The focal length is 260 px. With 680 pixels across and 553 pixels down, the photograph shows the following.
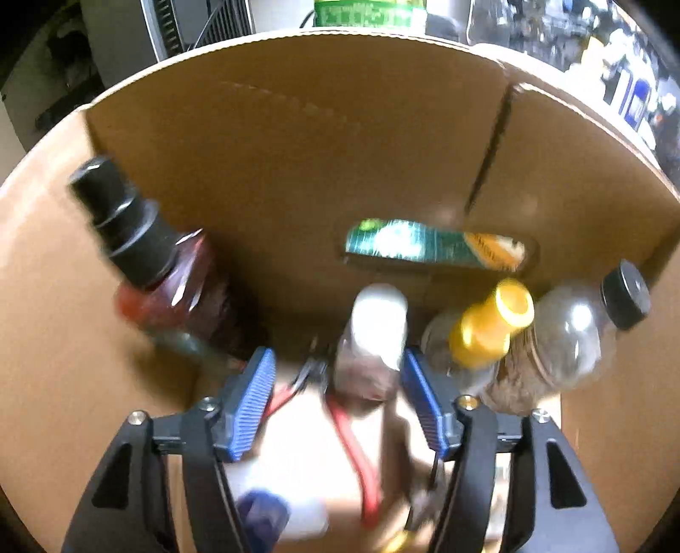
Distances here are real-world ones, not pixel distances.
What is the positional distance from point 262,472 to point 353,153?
162 millimetres

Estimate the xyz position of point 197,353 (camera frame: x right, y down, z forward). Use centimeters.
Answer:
(-6.4, 3.1, 10.4)

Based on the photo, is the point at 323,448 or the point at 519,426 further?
the point at 323,448

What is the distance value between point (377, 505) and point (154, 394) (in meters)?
0.137

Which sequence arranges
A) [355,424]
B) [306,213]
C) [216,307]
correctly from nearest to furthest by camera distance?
[306,213]
[216,307]
[355,424]

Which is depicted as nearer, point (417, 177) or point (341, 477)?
point (417, 177)

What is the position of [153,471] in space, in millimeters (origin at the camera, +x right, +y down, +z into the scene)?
(-55, 55, 48)

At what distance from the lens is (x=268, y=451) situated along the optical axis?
0.415 feet

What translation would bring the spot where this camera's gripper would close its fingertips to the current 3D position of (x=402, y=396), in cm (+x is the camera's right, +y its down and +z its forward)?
(3.8, 3.1, 1.1)

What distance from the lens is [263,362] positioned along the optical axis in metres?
0.106

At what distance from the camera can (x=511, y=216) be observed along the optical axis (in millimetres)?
72

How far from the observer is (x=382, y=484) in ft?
0.379

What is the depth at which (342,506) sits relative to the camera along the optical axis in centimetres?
10.9

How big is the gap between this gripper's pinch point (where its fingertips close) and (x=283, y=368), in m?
0.043

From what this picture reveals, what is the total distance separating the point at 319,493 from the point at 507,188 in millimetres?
167

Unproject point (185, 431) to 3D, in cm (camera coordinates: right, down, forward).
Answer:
(-4.6, 4.4, 6.0)

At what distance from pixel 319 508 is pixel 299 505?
0.039 feet

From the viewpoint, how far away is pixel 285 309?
0.494ft

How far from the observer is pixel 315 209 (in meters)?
0.084

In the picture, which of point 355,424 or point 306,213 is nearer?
point 306,213

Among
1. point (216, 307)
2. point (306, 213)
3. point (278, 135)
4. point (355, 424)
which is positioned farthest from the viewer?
point (355, 424)

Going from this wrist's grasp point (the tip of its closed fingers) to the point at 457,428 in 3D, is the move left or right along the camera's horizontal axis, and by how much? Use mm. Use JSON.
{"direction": "right", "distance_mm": 36}

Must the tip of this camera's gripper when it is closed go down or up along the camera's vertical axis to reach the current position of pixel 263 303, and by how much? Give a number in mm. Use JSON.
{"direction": "up", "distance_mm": 24}

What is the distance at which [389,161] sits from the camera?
2.58 inches

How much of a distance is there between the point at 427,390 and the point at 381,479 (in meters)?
0.081

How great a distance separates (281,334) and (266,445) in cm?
7.1

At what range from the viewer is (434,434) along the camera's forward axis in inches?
2.68
